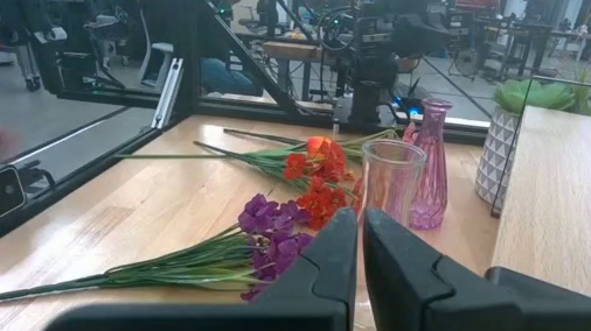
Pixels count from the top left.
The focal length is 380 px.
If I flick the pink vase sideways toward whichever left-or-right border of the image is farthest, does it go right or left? left
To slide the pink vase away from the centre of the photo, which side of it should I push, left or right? left
